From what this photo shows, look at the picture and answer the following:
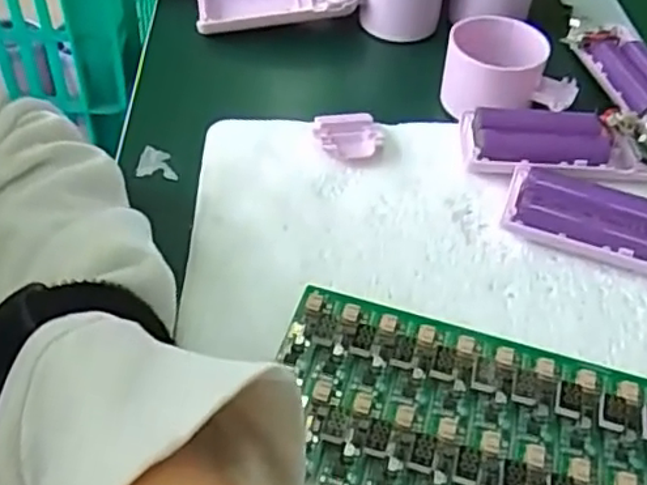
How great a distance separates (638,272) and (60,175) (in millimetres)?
254

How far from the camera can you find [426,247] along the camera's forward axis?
1.130ft

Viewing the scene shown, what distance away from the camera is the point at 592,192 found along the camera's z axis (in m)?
0.348

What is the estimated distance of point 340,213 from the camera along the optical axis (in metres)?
0.359

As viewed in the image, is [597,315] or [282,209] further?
[282,209]

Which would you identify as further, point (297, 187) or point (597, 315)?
point (297, 187)

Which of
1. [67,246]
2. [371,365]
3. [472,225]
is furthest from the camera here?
[472,225]

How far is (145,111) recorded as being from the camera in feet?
1.931

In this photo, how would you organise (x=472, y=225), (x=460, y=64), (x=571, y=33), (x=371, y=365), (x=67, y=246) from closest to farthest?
(x=67, y=246), (x=371, y=365), (x=472, y=225), (x=460, y=64), (x=571, y=33)

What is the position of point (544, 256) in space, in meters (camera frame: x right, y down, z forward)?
(0.104, 0.007, 0.345)

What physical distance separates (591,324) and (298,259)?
13.2cm

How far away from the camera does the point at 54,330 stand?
0.716ft

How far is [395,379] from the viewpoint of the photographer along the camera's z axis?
11.42 inches

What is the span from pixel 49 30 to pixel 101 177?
26.7cm

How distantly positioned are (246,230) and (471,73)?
16.0 centimetres

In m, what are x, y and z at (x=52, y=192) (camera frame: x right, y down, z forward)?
(-0.104, -0.019, 0.284)

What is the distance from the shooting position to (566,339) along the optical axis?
31.1 centimetres

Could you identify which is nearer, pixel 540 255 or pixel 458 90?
pixel 540 255

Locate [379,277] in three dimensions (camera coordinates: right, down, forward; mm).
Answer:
(25, 16, 332)

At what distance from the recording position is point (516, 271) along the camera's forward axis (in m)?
0.339

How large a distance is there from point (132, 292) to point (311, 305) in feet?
0.268

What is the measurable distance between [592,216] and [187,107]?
357 millimetres

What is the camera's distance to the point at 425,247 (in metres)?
0.345
